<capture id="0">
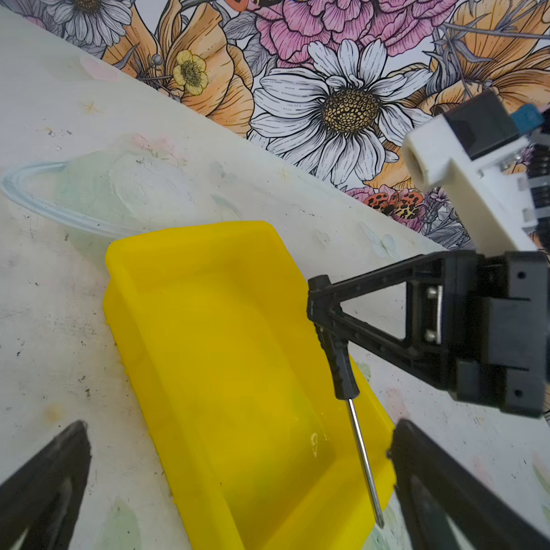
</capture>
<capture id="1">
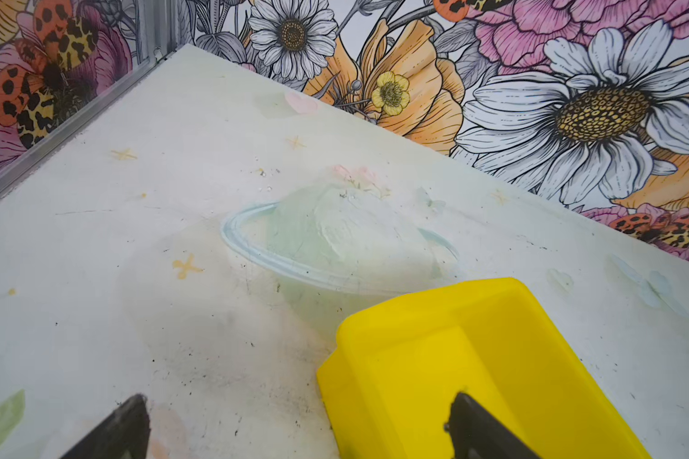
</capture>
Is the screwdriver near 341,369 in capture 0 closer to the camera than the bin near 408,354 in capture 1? Yep.
